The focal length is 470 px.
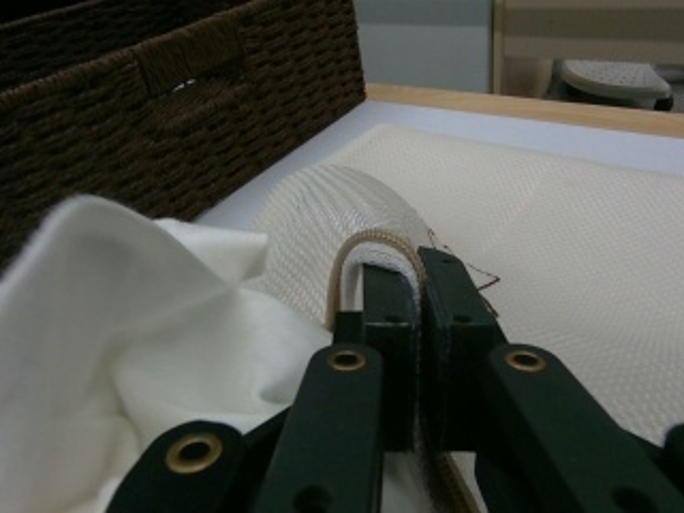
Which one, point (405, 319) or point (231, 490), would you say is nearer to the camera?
point (231, 490)

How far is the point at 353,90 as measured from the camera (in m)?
0.442

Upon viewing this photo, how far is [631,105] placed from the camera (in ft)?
4.663

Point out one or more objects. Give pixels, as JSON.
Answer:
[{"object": "garment", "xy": [78, 321]}]

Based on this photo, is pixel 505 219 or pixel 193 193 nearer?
pixel 505 219

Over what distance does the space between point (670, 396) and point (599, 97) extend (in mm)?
1609

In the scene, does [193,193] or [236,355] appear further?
[193,193]

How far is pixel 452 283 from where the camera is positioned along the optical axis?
0.093 m

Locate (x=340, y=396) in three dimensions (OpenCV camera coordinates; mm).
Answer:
(0, 19, 64)

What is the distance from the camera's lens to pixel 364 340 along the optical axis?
0.082m

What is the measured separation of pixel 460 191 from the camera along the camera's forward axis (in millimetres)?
304

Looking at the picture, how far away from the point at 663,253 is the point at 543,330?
8.5cm

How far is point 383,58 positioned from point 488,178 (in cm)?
128.6

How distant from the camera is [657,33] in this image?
104.9cm

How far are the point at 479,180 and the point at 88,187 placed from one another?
0.243 meters

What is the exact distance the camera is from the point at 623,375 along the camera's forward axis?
18.1 centimetres

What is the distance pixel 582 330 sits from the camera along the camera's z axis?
0.202 meters

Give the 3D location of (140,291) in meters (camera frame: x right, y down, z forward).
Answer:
(-0.055, 0.010, 0.130)
